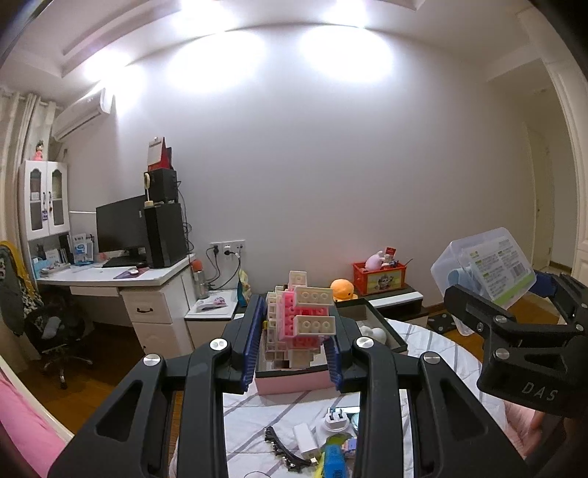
Compare the depth of point 464,363 and point 392,180. Which is farther?
Answer: point 392,180
Which lies at the greater depth: point 161,196 or point 420,192?
Answer: point 420,192
depth from camera for point 313,62
A rough figure will do.
Answer: roughly 128 centimetres
